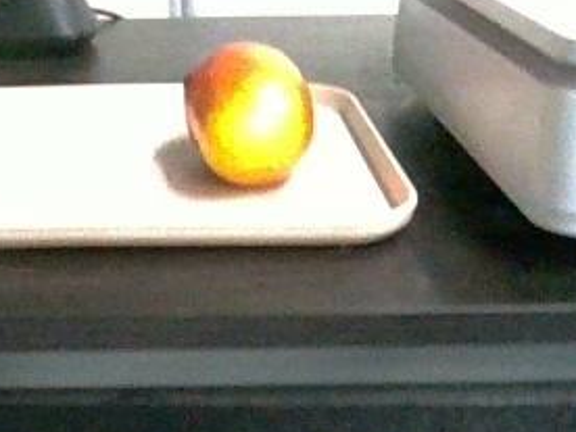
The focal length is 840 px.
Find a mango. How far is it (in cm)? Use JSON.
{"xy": [249, 113], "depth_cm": 38.0}
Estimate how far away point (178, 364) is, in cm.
32.4
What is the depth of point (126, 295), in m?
0.32
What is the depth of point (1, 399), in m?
0.33
